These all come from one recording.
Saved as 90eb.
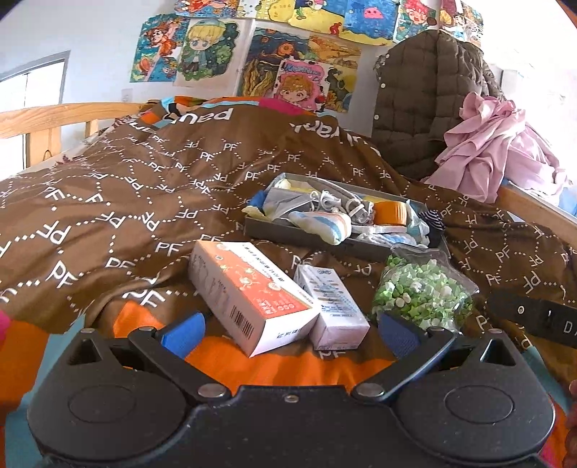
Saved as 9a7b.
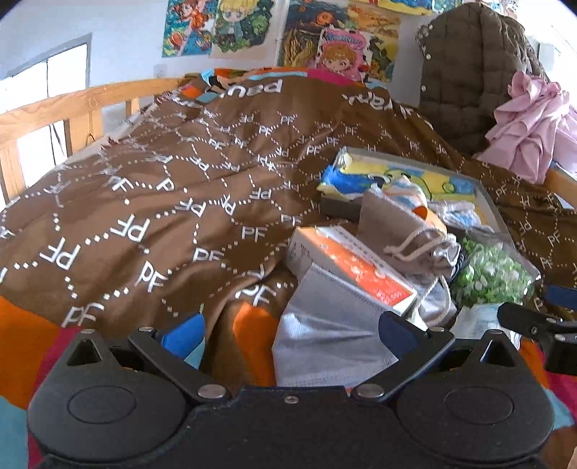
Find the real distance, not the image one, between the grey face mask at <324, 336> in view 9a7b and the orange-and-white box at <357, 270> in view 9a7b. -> 8.5cm
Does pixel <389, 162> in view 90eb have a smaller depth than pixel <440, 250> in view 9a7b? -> nope
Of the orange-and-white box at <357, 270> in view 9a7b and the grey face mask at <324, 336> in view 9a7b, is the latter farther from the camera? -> nope
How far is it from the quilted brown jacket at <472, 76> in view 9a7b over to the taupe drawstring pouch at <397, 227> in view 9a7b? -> 81.3cm
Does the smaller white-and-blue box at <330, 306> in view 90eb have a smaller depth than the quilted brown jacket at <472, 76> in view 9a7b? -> yep
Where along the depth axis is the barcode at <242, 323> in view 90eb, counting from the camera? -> 21.7cm
